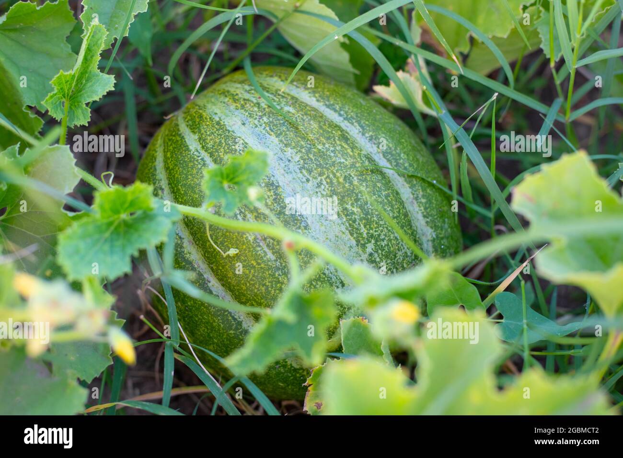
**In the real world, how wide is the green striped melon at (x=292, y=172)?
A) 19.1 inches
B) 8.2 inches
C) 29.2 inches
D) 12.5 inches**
B

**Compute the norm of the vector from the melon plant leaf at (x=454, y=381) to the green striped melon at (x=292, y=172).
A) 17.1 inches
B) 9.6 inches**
B

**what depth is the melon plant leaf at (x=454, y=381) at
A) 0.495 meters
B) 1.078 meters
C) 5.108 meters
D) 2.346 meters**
A

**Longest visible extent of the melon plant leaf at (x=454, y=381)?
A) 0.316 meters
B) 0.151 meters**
B

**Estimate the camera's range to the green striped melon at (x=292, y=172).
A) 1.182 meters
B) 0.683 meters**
B

